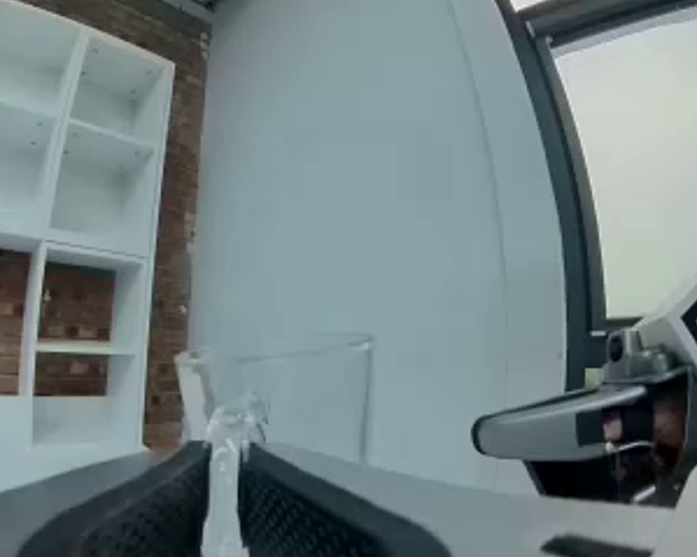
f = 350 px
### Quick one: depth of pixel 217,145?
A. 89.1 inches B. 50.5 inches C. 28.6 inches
B.

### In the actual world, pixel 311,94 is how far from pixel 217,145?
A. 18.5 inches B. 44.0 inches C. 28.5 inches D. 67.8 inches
A.

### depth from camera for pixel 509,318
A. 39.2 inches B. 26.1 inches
B.

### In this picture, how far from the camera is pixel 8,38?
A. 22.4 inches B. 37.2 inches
A.

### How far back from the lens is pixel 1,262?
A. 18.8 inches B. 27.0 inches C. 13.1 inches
B.

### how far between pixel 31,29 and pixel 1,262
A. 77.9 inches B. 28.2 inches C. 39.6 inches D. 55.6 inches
B.

